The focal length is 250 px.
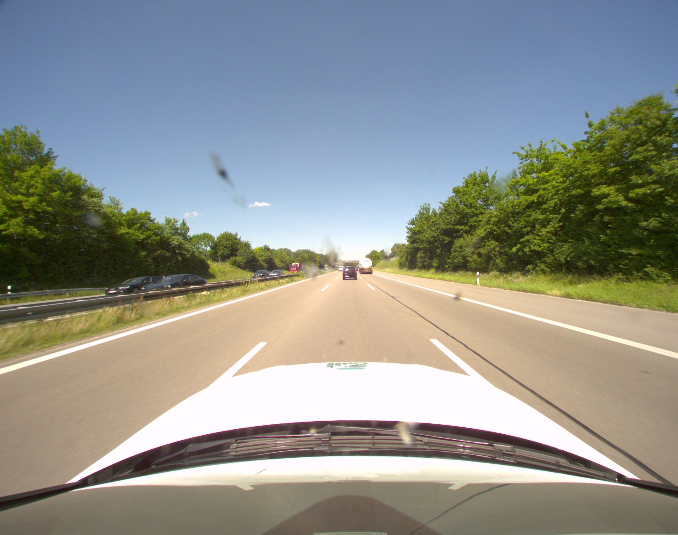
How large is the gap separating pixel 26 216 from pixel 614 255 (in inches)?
1693

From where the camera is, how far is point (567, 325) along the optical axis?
248 inches

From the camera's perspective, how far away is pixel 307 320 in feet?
24.2

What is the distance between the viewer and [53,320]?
6225 mm

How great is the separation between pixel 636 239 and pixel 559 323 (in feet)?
36.8

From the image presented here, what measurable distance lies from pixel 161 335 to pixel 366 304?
6785 millimetres

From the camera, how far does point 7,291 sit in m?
21.5

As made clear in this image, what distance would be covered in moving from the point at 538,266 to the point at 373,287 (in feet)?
40.3

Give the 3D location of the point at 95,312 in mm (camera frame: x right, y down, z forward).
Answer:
(-6994, 1299, 7143)

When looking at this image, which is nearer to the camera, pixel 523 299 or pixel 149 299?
pixel 149 299

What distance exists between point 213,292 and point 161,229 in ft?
126

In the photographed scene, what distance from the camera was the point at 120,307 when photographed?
7899 mm

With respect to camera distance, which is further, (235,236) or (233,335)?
(235,236)

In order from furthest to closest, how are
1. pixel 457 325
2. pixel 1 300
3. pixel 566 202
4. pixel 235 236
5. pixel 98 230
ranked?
1. pixel 235 236
2. pixel 98 230
3. pixel 1 300
4. pixel 566 202
5. pixel 457 325

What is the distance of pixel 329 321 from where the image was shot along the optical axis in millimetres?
7099

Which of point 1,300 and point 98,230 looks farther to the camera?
point 98,230

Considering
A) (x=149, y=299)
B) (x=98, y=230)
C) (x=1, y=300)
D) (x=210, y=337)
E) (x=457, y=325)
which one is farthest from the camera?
(x=98, y=230)

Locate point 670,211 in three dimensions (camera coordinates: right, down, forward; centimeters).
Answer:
(1464, -241, 1138)

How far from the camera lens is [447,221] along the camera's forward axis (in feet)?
110

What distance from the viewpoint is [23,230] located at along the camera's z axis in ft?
68.7

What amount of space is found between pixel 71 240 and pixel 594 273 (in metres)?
44.5

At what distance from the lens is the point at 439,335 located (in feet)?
18.3

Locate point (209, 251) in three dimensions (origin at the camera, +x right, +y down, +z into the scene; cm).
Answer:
(-3591, -389, 6797)
